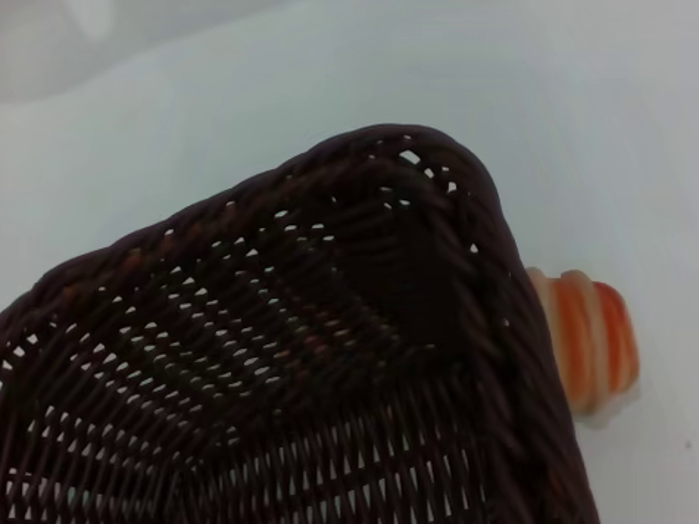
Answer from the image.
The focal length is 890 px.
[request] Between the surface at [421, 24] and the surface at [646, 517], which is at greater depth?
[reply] The surface at [421, 24].
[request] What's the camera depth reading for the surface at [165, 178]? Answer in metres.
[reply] 0.503 metres.
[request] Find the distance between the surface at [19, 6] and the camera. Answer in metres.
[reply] 0.571 metres.
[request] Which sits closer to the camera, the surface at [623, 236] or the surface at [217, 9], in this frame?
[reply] The surface at [623, 236].
